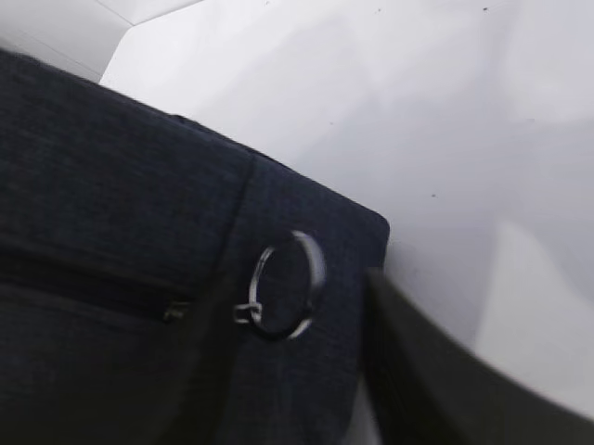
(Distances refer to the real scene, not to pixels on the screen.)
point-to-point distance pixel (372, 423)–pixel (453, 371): 12.1 cm.
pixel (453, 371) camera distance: 7.4 cm.
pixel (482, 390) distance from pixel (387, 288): 3.9 cm.
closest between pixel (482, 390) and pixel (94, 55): Pixel (482, 390).
